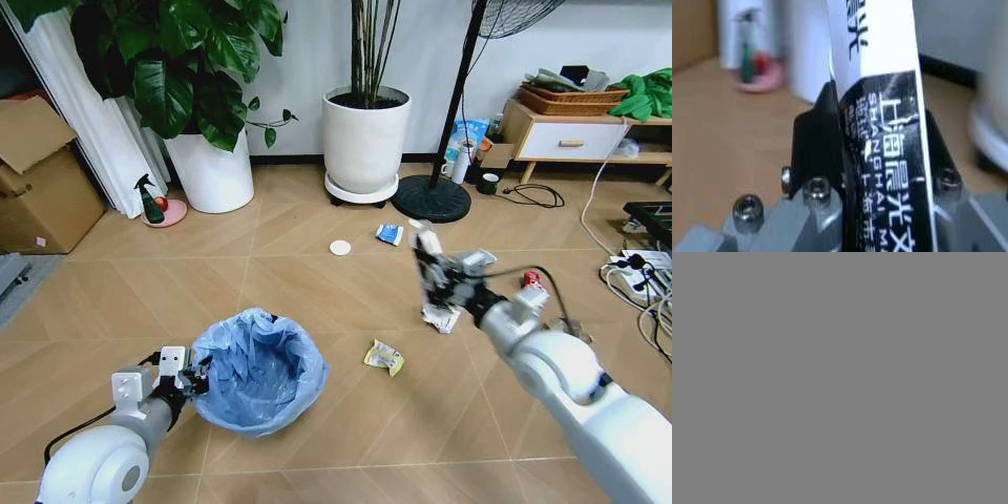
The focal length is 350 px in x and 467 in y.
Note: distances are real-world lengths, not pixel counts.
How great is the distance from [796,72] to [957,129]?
0.61m

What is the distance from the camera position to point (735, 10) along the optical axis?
1385 mm

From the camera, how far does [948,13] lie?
4.736 feet

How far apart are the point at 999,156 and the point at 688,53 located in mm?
1245

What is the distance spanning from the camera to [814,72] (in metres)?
1.24

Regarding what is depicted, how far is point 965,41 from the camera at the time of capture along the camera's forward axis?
1.44 metres

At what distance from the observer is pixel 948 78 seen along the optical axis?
59.18 inches

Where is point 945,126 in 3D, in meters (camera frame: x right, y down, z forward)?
(0.376, -0.003, 1.241)

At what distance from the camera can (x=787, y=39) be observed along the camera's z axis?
4.310 ft

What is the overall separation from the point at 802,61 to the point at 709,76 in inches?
18.00

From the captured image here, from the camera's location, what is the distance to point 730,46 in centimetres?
142.9

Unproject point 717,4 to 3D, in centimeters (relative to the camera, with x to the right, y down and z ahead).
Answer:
(-56.5, -41.8, 150.8)

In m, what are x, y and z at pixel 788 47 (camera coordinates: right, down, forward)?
(-0.203, -0.232, 1.312)

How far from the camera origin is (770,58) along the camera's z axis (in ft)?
4.97

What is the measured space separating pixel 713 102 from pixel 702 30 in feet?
1.17

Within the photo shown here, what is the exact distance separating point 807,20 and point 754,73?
13.12 inches

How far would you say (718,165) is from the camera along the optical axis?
1.00m
